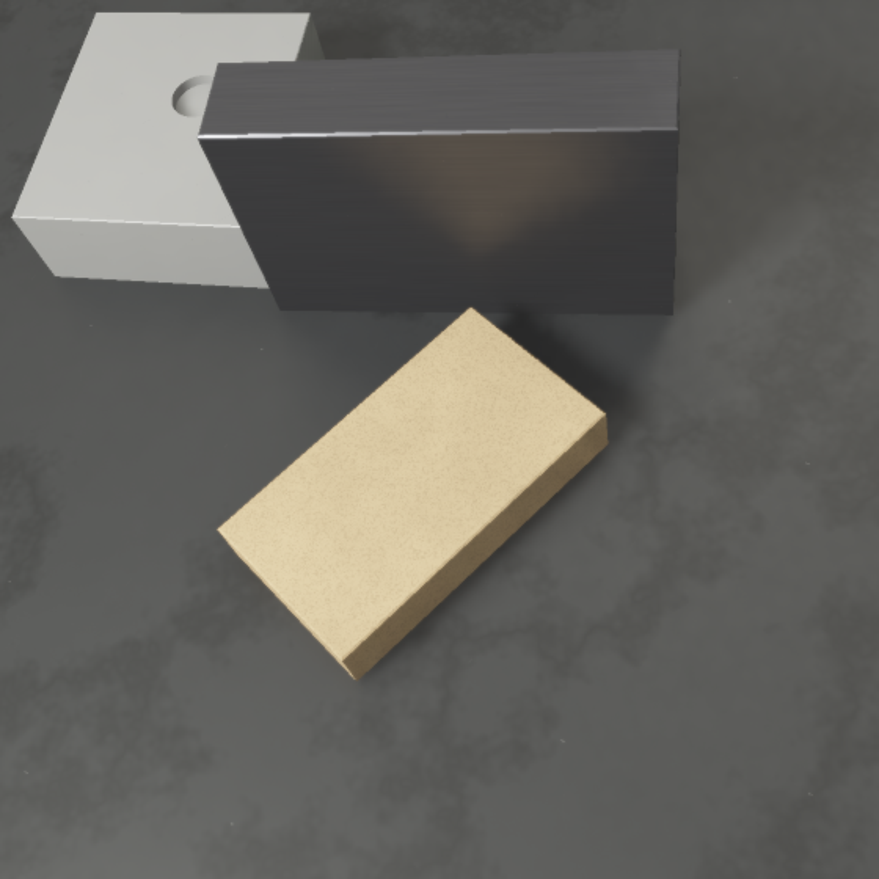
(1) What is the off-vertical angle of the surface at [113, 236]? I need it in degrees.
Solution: 0
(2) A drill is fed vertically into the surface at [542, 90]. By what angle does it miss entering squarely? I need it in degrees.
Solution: 0
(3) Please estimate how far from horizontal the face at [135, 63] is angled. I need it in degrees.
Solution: 0
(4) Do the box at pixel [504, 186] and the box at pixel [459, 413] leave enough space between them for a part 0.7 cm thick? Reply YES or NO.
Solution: YES
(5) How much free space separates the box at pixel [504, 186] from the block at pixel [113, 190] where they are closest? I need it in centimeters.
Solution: 0.4
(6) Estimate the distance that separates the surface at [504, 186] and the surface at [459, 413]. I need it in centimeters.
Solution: 9.7
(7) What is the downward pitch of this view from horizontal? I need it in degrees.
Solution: 60
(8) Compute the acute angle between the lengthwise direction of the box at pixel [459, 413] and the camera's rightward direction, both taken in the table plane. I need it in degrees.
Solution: 43
